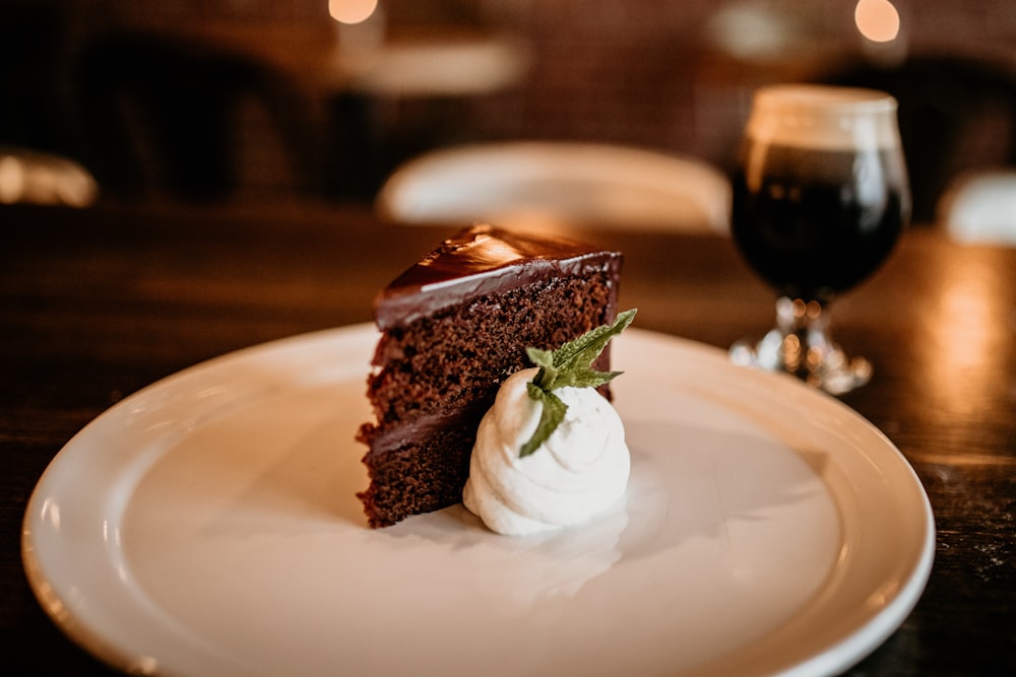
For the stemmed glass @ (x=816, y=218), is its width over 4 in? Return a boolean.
False
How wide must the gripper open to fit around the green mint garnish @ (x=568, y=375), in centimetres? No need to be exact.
3 cm.
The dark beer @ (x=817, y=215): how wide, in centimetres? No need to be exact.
8 cm.
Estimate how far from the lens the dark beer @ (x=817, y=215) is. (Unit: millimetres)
608 mm.
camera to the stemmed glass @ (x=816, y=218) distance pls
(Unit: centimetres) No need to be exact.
61 cm.
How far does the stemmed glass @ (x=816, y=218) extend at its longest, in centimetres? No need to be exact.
13 cm.
